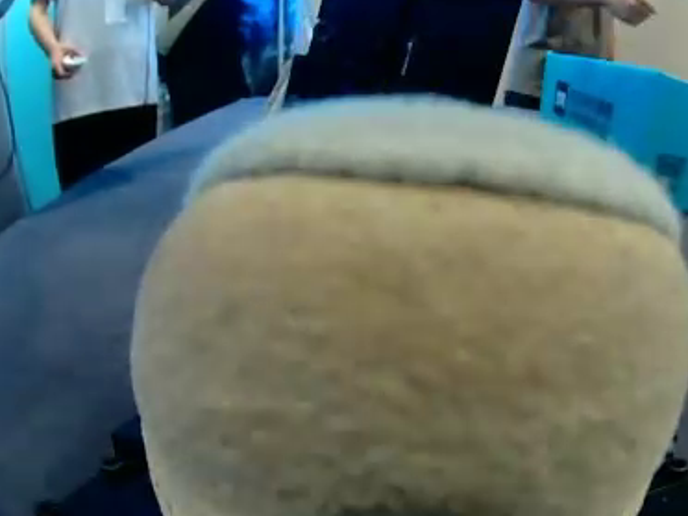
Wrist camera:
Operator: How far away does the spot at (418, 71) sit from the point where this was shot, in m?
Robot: The depth is 0.078 m.
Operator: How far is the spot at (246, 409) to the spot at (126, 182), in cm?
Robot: Around 43.7 cm.
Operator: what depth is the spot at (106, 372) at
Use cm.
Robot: Close to 15.7 cm.
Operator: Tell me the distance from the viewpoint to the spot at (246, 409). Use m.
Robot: I'd say 0.041 m.
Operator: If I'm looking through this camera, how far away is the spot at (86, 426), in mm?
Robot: The camera is 130 mm from the spot at (86, 426).
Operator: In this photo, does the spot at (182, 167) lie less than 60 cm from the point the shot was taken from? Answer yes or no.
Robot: yes
